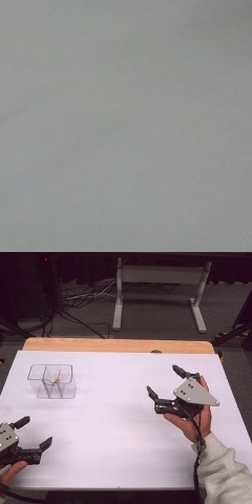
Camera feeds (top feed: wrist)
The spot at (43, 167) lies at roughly 21 centimeters from the camera.
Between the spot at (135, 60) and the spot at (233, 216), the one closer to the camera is the spot at (233, 216).
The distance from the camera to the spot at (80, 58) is 30 centimeters.
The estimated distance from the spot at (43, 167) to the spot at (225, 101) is 11 centimeters.
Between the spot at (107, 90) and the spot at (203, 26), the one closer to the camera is the spot at (107, 90).
